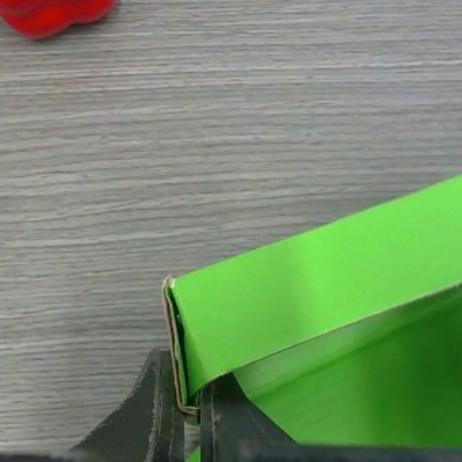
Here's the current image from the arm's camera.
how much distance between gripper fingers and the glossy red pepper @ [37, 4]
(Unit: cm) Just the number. 13.8
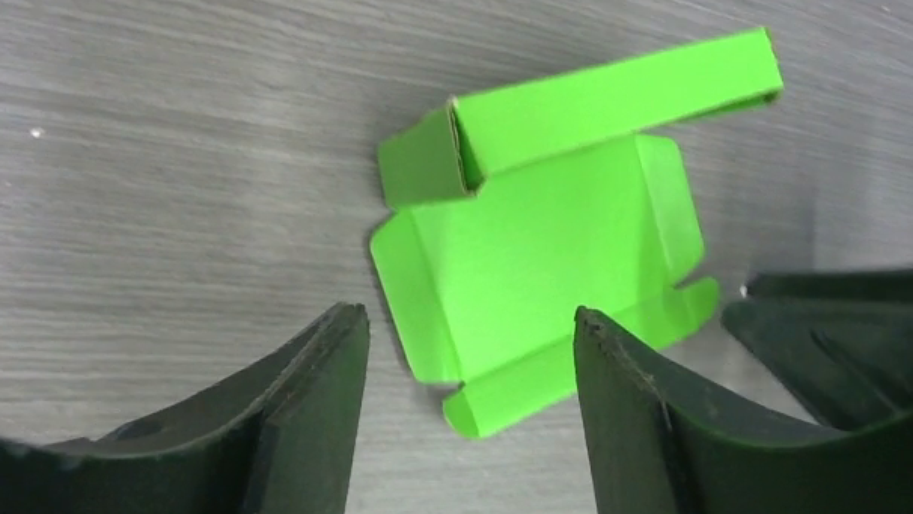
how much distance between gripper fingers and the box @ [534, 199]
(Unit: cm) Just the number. 11.9
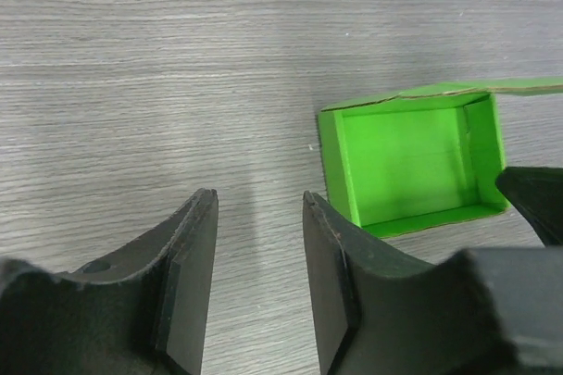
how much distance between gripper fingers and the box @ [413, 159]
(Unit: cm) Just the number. 15.0
